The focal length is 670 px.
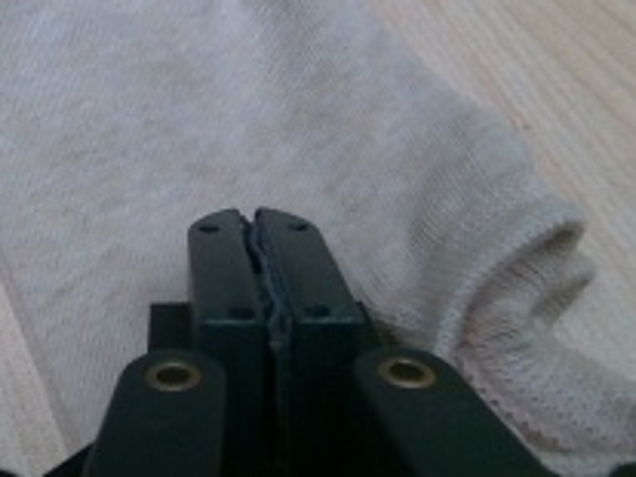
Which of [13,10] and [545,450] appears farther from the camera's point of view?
[13,10]

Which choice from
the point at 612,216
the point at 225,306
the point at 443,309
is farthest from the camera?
the point at 612,216

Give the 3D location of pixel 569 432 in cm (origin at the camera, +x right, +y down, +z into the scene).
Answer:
(3.4, 2.7, 10.1)

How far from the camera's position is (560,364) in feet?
0.34

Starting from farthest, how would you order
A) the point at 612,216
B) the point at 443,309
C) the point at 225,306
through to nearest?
1. the point at 612,216
2. the point at 443,309
3. the point at 225,306

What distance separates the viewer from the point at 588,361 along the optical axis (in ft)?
0.36

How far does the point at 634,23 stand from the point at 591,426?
0.08m

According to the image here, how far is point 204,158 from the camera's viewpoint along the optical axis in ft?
0.41

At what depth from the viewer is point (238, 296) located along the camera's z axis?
0.07 meters

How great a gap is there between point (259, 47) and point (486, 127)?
0.04 meters

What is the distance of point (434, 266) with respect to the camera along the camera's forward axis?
0.10 m

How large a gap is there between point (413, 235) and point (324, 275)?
3.9 centimetres

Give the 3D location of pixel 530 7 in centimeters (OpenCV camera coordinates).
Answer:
(4.1, -4.6, 14.0)

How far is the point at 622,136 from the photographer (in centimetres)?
13.1

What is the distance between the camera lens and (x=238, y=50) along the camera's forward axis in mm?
133

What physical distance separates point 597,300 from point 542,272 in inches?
0.85

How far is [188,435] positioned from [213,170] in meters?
0.08

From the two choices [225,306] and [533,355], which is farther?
[533,355]

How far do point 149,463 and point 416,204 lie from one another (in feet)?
0.26

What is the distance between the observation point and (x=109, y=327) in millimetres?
112

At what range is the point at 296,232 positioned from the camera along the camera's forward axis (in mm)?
86

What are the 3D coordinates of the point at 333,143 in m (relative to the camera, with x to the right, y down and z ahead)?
(0.002, -0.018, 0.125)

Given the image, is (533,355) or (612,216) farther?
(612,216)
